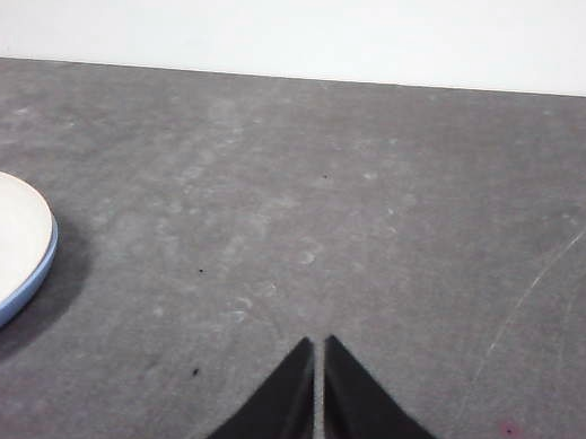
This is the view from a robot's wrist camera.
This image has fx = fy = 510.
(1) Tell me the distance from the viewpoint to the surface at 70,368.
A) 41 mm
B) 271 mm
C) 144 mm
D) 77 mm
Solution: B
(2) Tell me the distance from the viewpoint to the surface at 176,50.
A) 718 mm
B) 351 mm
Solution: A
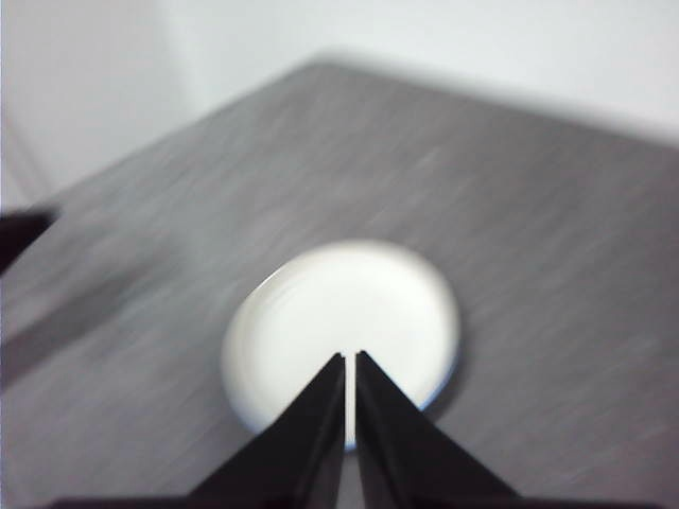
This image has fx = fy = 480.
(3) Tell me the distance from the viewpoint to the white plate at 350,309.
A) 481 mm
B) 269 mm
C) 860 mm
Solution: A
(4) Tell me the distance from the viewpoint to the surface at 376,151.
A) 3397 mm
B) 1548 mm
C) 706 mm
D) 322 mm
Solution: C
